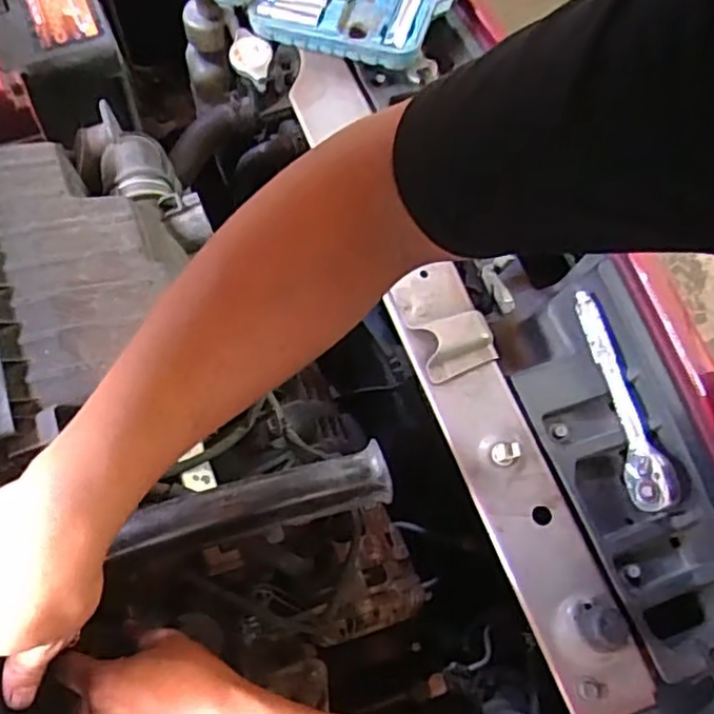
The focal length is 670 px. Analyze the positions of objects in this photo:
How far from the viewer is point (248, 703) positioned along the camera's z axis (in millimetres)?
372

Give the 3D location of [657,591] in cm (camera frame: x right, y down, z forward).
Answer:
(23.3, 18.5, 53.8)

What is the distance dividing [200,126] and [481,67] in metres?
0.515

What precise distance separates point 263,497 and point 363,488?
81 millimetres

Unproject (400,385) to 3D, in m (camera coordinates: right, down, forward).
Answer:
(0.042, 0.032, 0.689)

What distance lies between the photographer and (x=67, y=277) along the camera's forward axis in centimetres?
46.8

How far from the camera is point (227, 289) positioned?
0.313m

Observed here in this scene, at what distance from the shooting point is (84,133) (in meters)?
0.580

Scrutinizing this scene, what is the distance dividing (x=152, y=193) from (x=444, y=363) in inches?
11.01

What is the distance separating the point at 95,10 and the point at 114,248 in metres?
0.285

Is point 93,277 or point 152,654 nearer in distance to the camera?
point 152,654

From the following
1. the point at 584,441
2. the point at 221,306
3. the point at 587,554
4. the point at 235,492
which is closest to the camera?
the point at 221,306

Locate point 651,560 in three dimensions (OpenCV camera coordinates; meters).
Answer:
(0.236, 0.168, 0.559)

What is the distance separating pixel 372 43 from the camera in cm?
68.7

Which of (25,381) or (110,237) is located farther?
(110,237)

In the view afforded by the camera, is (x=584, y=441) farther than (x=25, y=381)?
Yes

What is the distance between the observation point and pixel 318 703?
1.770 ft

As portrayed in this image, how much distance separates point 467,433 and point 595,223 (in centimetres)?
27.7

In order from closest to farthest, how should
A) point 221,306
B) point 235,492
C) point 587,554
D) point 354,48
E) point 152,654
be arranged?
1. point 221,306
2. point 152,654
3. point 235,492
4. point 587,554
5. point 354,48

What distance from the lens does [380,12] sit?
703mm

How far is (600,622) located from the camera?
1.628ft

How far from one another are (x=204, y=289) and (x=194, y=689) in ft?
0.790

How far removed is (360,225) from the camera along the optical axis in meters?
0.329
